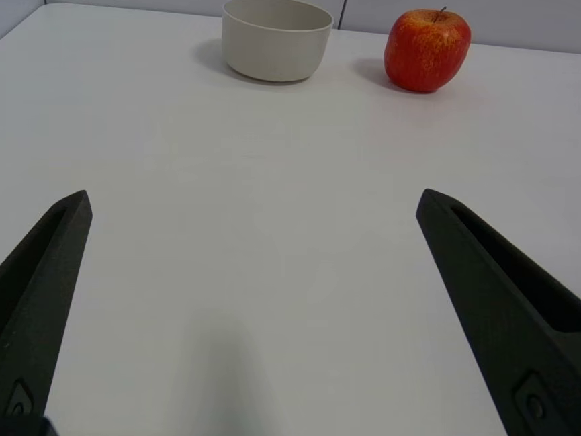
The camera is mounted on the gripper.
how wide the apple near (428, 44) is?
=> 7.6 cm
